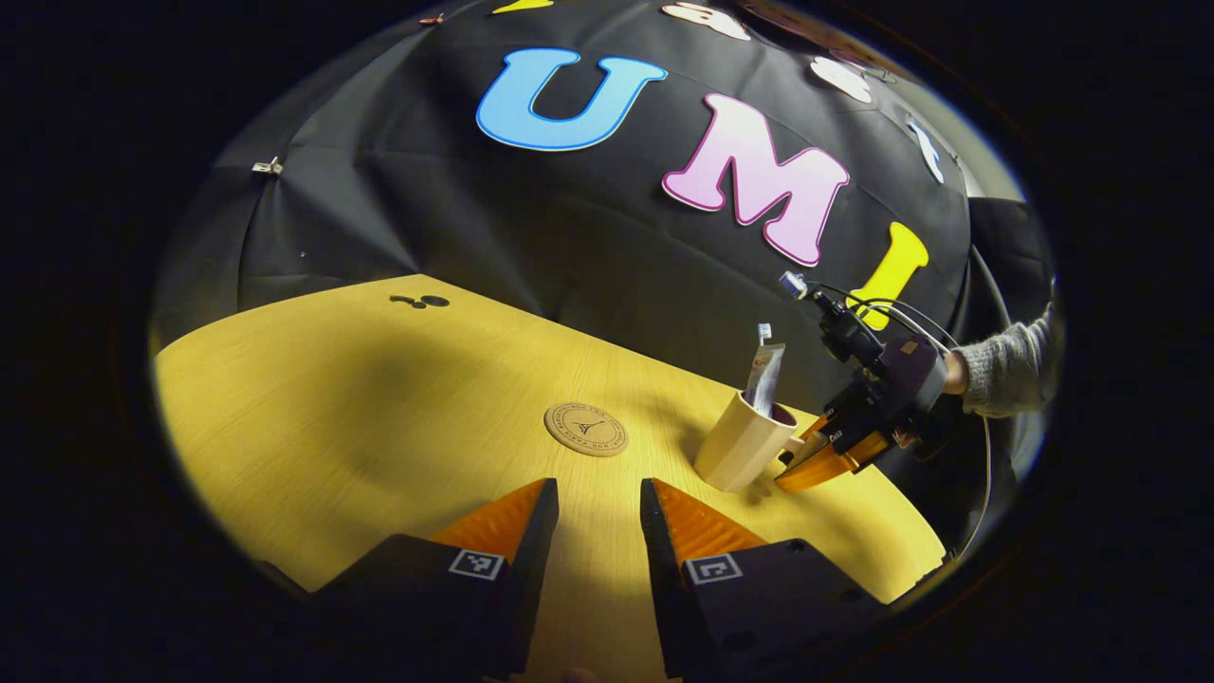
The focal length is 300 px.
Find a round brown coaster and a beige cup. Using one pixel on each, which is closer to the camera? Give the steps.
Round brown coaster: pixel (583, 428), depth ≈ 30.6 cm
Beige cup: pixel (747, 437), depth ≈ 25.8 cm
Compare the depths: 25.8 < 30.6
Closer to the camera: beige cup
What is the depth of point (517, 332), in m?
0.506
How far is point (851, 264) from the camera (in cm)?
48.5
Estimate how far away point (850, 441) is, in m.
0.203
